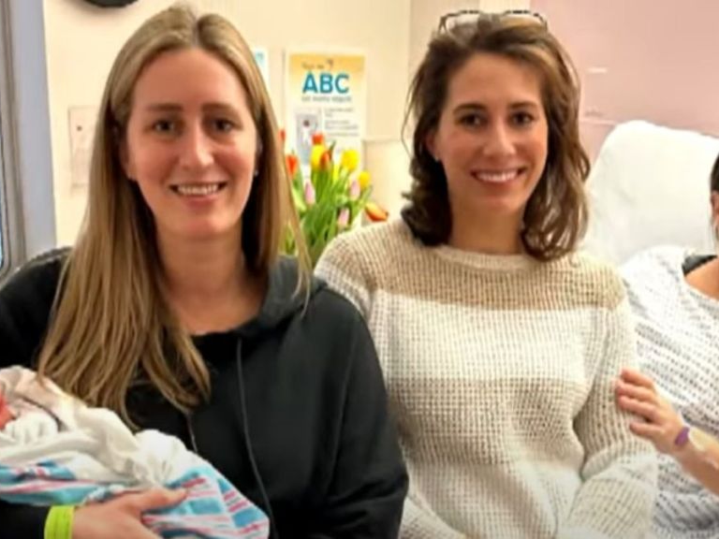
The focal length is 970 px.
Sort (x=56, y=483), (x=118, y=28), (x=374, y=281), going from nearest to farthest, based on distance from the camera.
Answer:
1. (x=56, y=483)
2. (x=374, y=281)
3. (x=118, y=28)

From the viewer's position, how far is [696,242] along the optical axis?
1838 millimetres

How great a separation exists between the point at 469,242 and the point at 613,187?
2.19ft

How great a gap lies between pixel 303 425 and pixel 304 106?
1.45 metres

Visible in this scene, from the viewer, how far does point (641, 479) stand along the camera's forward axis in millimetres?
1380

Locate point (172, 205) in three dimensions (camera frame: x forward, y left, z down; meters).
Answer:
(1.23, 0.24, -0.08)

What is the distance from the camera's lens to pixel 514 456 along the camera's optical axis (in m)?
1.36

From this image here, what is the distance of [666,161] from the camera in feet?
6.30

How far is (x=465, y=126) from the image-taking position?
138cm

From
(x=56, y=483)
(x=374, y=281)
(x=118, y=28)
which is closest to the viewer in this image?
(x=56, y=483)

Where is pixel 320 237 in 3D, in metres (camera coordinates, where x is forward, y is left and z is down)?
(2.10, 0.08, -0.07)

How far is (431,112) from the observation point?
1.44 metres

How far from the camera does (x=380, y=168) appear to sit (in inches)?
98.3

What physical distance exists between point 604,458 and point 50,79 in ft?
4.74

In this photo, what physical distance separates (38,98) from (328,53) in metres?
0.77

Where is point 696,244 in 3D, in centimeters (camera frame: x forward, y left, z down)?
(184, -64, -5)

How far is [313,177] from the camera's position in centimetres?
217

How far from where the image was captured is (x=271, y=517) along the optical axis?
1247mm

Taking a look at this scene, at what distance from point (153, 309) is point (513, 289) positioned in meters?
0.52

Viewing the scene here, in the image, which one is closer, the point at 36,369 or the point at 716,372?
the point at 36,369

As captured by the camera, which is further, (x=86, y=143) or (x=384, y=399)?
(x=86, y=143)

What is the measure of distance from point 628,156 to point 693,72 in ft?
0.90

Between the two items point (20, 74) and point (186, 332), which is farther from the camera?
point (20, 74)
